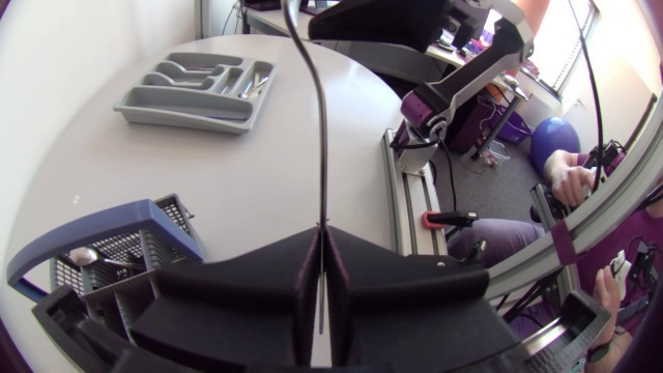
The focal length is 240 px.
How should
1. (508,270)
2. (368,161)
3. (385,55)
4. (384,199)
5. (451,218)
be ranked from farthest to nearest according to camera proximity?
(385,55) > (368,161) > (384,199) > (451,218) > (508,270)

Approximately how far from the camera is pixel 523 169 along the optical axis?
182.7 centimetres

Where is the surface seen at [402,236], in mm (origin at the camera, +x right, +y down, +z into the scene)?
(119, 100, 323)

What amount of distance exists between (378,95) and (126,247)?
667 millimetres

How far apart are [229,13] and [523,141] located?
344.1 centimetres

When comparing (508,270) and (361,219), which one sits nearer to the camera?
(508,270)

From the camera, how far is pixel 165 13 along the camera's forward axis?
692 mm

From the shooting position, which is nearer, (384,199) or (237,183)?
(237,183)

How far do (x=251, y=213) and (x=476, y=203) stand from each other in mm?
1610

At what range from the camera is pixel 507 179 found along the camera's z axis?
1650mm

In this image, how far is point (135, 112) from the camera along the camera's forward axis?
37.5 centimetres

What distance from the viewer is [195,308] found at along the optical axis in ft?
0.119

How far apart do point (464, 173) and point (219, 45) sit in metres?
1.776

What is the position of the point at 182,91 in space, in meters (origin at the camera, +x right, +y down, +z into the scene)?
(-0.310, -0.173, 0.437)

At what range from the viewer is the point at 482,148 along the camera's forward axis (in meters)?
1.642

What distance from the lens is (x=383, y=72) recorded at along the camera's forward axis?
2.178m

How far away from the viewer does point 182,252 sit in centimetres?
15.6

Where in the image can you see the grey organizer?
[198,87]
